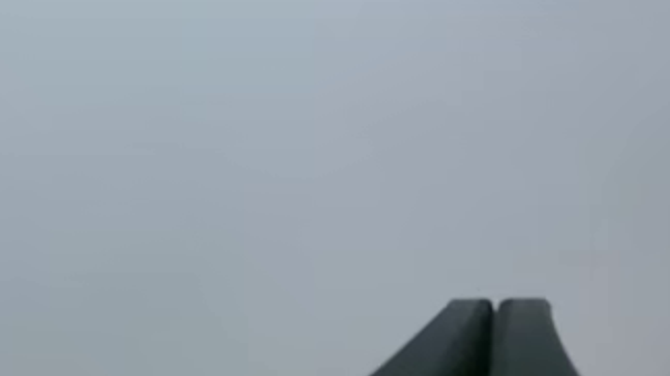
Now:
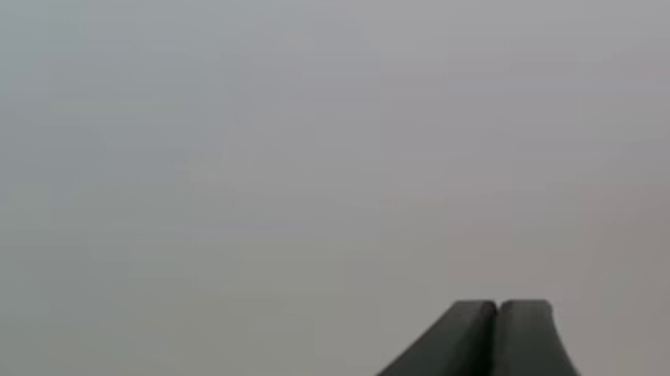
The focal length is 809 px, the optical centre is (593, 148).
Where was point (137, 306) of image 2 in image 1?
out of view
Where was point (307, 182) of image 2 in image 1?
[204, 279]
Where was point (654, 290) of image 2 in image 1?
[642, 285]
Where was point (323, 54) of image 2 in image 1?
[176, 128]
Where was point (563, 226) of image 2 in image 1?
[527, 247]
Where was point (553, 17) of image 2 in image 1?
[462, 15]
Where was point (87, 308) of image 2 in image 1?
out of view
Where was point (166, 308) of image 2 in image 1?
out of view
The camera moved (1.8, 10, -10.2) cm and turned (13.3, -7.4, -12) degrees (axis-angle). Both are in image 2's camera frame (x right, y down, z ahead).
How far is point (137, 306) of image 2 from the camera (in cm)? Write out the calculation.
In image 1: out of view, so can't triangulate
Estimated depth: about 51.3 cm
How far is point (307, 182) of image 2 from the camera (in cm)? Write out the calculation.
In image 1: (204, 279)
Lens distortion: small
Without the rotation = (204, 279) rotated by (-13.3, 7.4, 12) degrees = (271, 393)
Disparity in y = 393 - 182 = 211 px
Pixels from centre = 393 - 148 = 245 px
Depth = (focal length * move down - pixels from centre * move ahead) / disparity = (809 * 10 - 245 * (-10.2)) / 211 = (8090 - (-2499)) / 211 = 10589 / 211 = 50.2 cm
